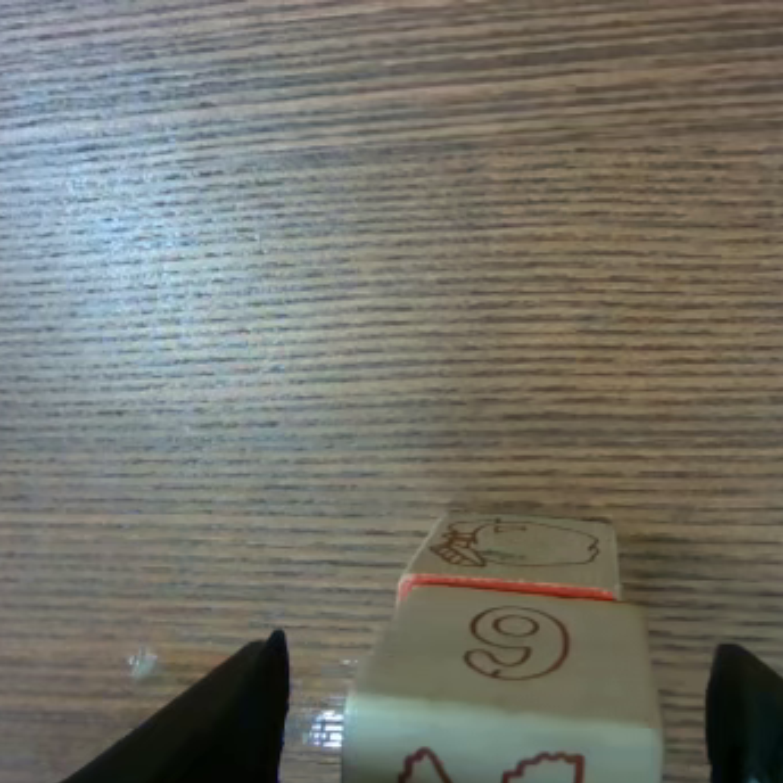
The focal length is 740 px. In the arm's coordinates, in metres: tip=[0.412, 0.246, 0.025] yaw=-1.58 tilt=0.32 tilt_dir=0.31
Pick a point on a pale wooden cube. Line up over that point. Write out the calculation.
Pale wooden cube: at (499, 704)
Going straight down, the gripper lands at: (494, 678)
Error right in the picture ≈ 0.003 m
Error up in the picture ≈ 0.010 m, after correcting for the viewing angle (in raw pixels, the point is below the landing spot)
Picture right, in the arm's axes = (cos(yaw), sin(yaw)) = (cos(-1.58), sin(-1.58)) = (-0.009, -1.000)
Picture up, in the arm's axes = (-sin(yaw), cos(yaw)) = (1.000, -0.009)
Move = error right × picture right + error up × picture up = 0.003 × (-0.009, -1.000) + 0.010 × (1.000, -0.009) = (0.010, -0.003) m
New position = tip + move = (0.412, 0.246) + (0.010, -0.003) = (0.422, 0.243) m
Length of the move = √(0.010² + (-0.003)²) = 0.010 m
Lined up already (within 0.02 m)? 0.010 < 0.02, so yes
